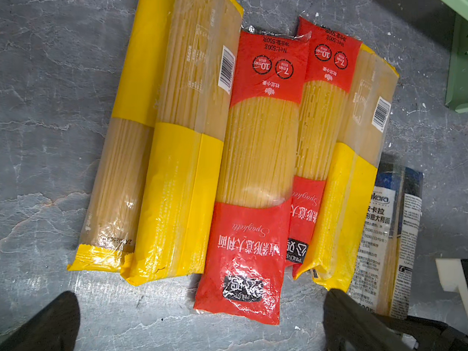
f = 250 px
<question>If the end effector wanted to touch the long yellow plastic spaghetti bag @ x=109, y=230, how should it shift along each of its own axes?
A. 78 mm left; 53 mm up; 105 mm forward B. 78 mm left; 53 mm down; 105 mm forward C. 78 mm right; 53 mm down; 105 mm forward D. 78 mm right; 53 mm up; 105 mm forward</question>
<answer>B</answer>
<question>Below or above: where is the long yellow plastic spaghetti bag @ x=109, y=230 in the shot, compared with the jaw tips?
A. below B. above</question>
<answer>B</answer>
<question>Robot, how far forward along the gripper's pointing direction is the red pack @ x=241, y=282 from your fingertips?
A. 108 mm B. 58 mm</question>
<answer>A</answer>
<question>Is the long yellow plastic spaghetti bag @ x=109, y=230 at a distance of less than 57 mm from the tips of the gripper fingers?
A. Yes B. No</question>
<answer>B</answer>
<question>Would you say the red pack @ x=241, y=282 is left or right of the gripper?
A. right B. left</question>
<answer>A</answer>
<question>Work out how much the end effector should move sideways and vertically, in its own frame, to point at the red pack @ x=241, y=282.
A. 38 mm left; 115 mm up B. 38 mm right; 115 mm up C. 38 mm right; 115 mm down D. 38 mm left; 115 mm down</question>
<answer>C</answer>
